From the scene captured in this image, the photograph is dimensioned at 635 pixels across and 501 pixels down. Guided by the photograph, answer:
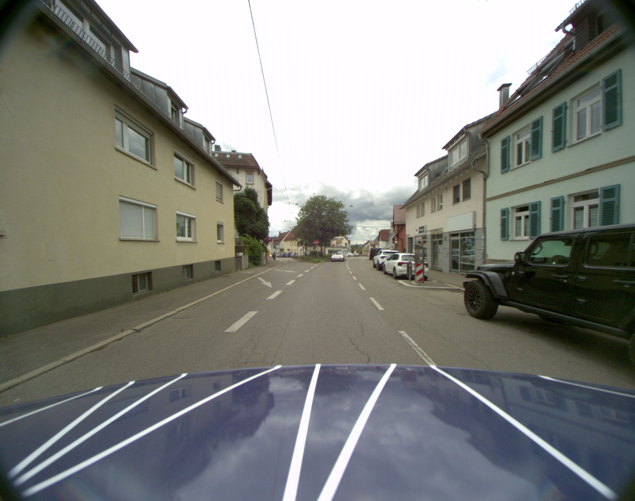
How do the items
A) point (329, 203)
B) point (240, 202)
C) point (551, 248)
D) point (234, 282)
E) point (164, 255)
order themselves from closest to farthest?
1. point (551, 248)
2. point (164, 255)
3. point (234, 282)
4. point (240, 202)
5. point (329, 203)

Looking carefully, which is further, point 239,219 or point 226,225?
point 239,219

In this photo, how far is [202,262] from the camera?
1250 centimetres

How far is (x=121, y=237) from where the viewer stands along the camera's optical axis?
731 cm

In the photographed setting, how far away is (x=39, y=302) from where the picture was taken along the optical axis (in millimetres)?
4966

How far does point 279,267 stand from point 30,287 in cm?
1895

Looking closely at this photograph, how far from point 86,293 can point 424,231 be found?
20.3 meters

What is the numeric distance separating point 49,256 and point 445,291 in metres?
12.2

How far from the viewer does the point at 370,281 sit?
39.2 ft

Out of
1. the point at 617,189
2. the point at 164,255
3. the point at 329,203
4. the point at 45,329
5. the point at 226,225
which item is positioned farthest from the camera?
the point at 329,203

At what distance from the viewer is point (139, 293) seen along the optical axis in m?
8.06

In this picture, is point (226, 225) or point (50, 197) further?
point (226, 225)

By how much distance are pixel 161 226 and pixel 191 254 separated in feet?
8.09

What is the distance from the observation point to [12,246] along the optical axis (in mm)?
4537

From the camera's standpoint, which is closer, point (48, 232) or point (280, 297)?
point (48, 232)

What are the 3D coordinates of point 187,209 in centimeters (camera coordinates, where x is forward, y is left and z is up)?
(1109, 651, 218)

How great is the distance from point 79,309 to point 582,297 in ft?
33.6

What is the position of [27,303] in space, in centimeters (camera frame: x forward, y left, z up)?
(476, 621, -108)

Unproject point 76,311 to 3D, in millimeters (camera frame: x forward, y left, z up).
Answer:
(5742, 6232, -1508)

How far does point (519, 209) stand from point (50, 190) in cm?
1489

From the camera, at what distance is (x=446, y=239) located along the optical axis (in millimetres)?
15097

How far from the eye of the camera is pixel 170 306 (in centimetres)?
747

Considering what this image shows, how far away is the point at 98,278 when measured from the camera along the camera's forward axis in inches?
251
